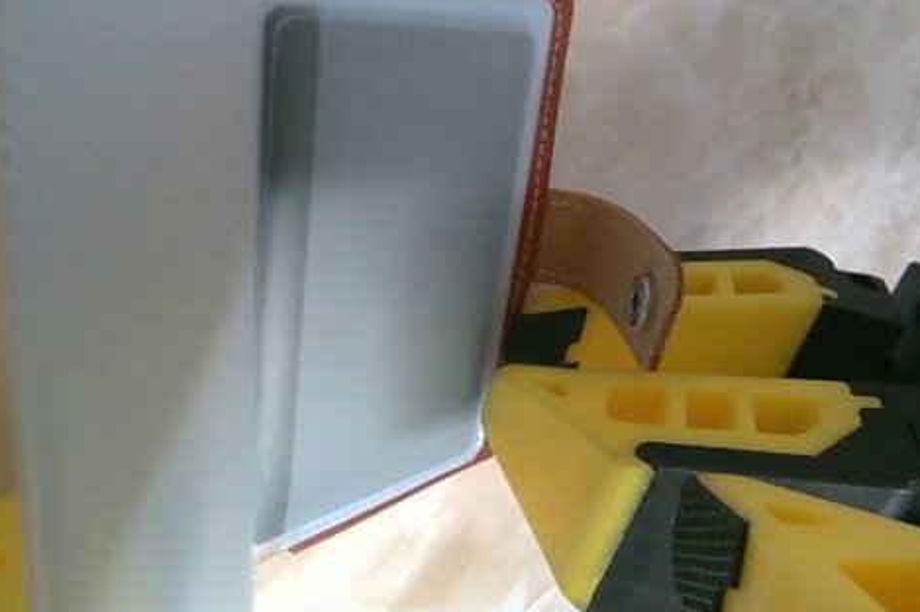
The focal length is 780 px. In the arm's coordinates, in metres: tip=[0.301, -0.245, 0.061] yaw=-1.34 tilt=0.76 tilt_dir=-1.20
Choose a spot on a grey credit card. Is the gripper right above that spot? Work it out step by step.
Grey credit card: at (391, 259)
Spot straight below the gripper: (268, 392)
Gap right in the image ≈ 0.025 m
Gap up in the image ≈ 0.015 m
Image right, in the arm's axes = (cos(yaw), sin(yaw)) = (cos(-1.34), sin(-1.34)) = (0.229, -0.973)
Image up, in the arm's axes = (-sin(yaw), cos(yaw)) = (0.973, 0.229)
Move = gap right × image right + gap up × image up = 0.025 × (0.229, -0.973) + 0.015 × (0.973, 0.229) = (0.020, -0.021) m
New position = tip + move = (0.301, -0.245) + (0.020, -0.021) = (0.321, -0.266) m
Length of the move = √(0.020² + (-0.021)²) = 0.029 m
Lined up (within 0.02 m)? 0.029 ≥ 0.02, so no
